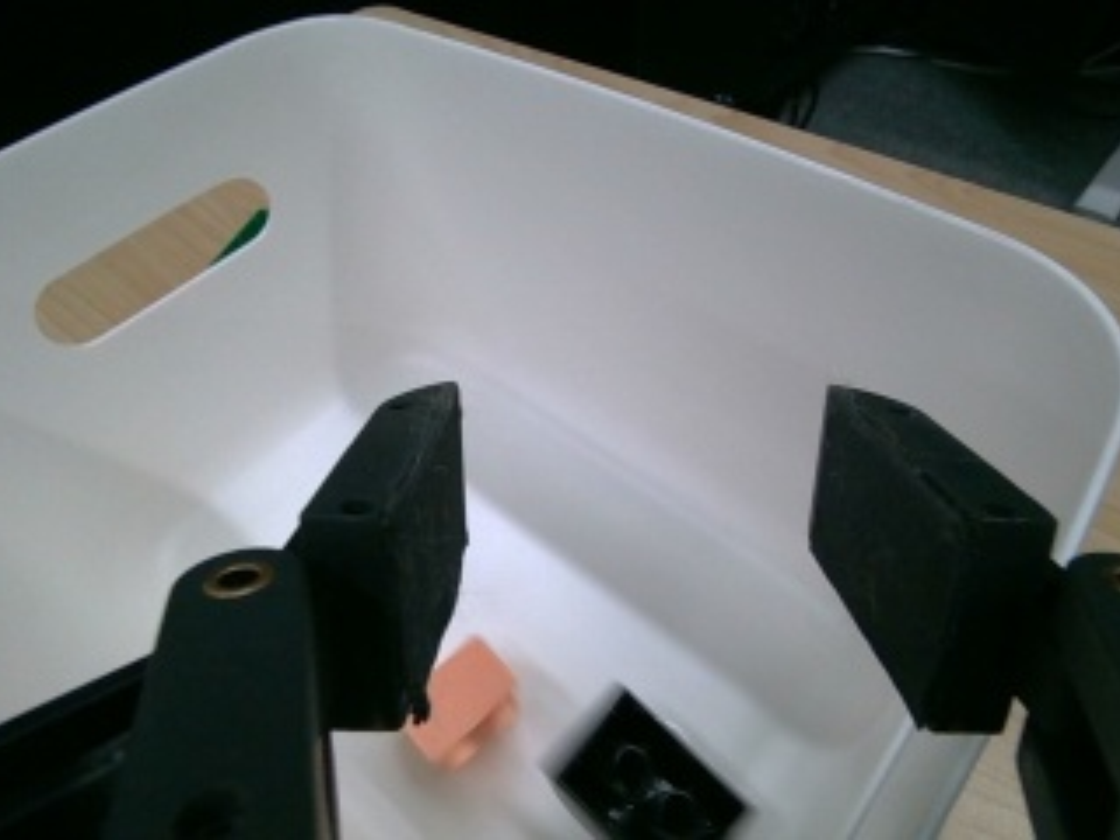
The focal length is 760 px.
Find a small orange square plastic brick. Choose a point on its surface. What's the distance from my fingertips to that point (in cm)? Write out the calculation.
Where the fingertips would meet: at (639, 464), depth ~ 11.2 cm
Small orange square plastic brick: at (470, 691), depth ~ 22.5 cm
Forward = object depth - fingertip depth = 22.5 - 11.2 = 11.3 cm
Right of the fingertips ~ -4.1 cm
Down from the fingertips ~ 7.4 cm
Distance = sqrt(forward**2 + right**2 + down**2) = sqrt(11.3**2 + (-4.1)**2 + 7.4**2) = 14.1 cm
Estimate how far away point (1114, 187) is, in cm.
133.5
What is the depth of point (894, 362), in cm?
18.3
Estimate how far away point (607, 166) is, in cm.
21.3
